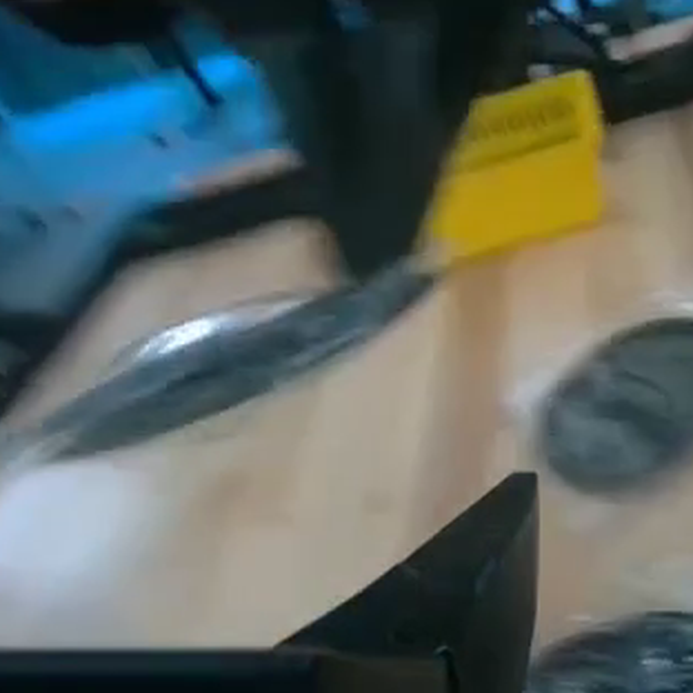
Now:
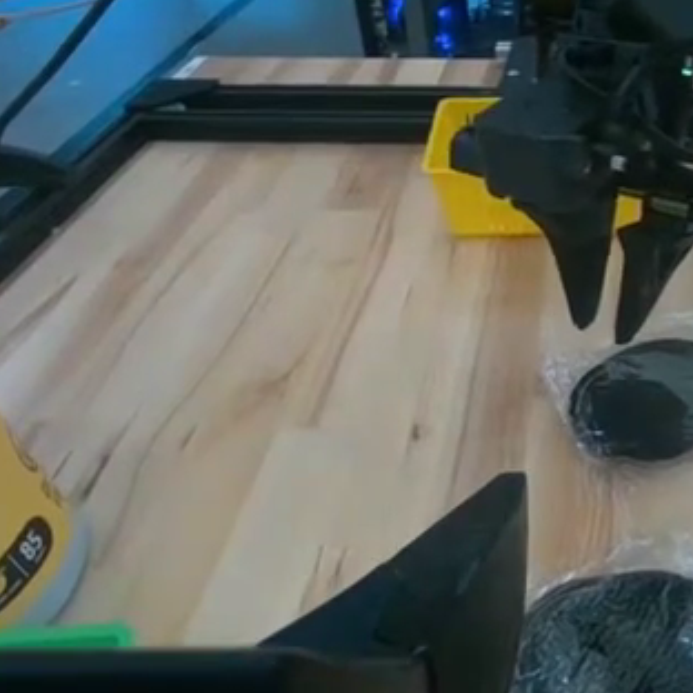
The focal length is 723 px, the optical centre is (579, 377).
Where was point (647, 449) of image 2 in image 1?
[633, 462]
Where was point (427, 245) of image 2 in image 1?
hidden
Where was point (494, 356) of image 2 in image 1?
[457, 393]
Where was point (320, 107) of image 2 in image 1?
[282, 186]
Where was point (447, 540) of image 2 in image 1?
on the gripper
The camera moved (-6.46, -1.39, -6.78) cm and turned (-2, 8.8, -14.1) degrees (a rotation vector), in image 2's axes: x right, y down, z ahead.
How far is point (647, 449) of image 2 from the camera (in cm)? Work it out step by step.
Match in image 1: (633, 462)
Lens distortion: small
With the camera's turn undone = (633, 462) rotated by (2, -8.8, 14.1) degrees = (504, 434)
Parallax in x = 504 − 647 = -143 px
Pixels from centre = 504 − 579 = -75 px
Depth = (focal length × move right − pixels from centre × move ahead) / parallax = (723 × (-6.46) − (-75) × (-6.78)) / (-143) = (-4670.58 − 508.5) / (-143) = -5179.08 / (-143) = 36.2 cm
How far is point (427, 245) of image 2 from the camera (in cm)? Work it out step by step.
Match in image 1: hidden, so can't triangulate
Estimated depth ≈ 49.8 cm
